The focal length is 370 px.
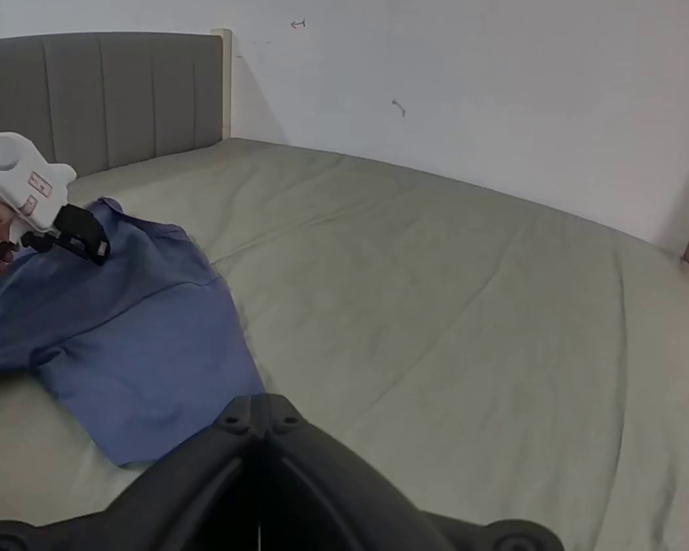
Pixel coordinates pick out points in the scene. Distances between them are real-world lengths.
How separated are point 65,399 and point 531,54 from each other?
1117 millimetres

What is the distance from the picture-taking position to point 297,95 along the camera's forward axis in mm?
1066

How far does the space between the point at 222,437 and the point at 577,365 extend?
0.44 m

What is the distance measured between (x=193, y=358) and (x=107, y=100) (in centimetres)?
76.3

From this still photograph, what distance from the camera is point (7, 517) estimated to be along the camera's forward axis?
144mm

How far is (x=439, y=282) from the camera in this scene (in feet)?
1.66

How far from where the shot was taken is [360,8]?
87.5cm

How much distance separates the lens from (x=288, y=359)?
0.34 meters

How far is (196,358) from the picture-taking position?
31.1 cm

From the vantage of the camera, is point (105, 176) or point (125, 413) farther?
point (105, 176)

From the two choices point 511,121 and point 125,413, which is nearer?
point 125,413

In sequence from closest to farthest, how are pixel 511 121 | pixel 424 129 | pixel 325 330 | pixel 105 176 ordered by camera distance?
pixel 325 330 → pixel 105 176 → pixel 511 121 → pixel 424 129

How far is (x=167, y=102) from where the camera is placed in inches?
34.59

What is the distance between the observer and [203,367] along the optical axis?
12.00 inches

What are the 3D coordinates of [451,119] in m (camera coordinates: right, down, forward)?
(0.305, -0.411, 0.940)

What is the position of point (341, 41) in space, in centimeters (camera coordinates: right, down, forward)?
(2.1, -66.9, 94.4)

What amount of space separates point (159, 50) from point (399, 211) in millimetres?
763

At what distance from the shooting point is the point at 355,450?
0.893ft

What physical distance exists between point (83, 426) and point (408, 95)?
1028 mm

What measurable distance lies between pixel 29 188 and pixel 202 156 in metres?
0.71

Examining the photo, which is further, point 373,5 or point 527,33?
point 373,5

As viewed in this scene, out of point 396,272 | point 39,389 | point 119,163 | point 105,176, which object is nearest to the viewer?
point 39,389

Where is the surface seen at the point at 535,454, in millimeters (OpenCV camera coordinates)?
(173, 154, 282)
